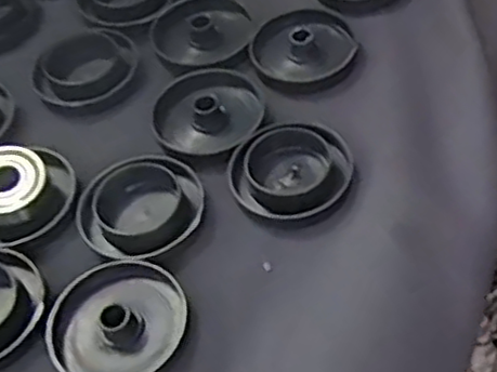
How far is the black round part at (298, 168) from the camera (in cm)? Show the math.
Endpoints: (227, 172), (354, 172)
Actual size: about 3.5 cm
Size in pixels = 354 - 227 = 127 px
Focal length: about 750 px
Distance from the camera = focal length * actual size / size in pixels = 750 * 3.5 / 127 = 20.7 cm
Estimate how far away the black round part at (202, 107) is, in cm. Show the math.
Endpoints: (152, 112), (265, 112)
Actual size: about 3.3 cm
Size in pixels = 265 - 152 = 113 px
Distance from the camera = focal length * actual size / size in pixels = 750 * 3.3 / 113 = 21.9 cm
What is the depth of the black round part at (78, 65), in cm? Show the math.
Endpoints: (33, 69), (136, 69)
Actual size: about 3.2 cm
Size in pixels = 136 - 33 = 103 px
Distance from the camera = focal length * actual size / size in pixels = 750 * 3.2 / 103 = 23.3 cm
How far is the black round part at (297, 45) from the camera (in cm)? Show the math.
Endpoints: (248, 51), (358, 51)
Actual size: about 3.4 cm
Size in pixels = 358 - 248 = 110 px
Distance from the camera = focal length * actual size / size in pixels = 750 * 3.4 / 110 = 23.2 cm
